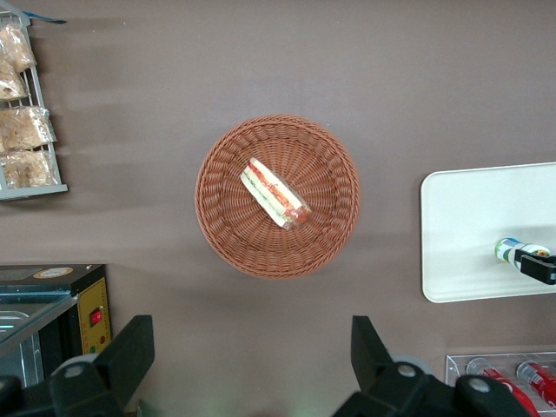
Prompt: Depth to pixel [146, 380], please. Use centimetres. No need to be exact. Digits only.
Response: 70

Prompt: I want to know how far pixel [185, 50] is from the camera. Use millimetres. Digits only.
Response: 581

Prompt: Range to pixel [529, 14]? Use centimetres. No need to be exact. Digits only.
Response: 58

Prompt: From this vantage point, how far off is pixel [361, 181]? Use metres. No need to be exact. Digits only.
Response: 0.62

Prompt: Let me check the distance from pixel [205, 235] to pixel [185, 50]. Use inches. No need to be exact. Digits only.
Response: 13

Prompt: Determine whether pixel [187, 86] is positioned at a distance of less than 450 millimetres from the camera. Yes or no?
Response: no

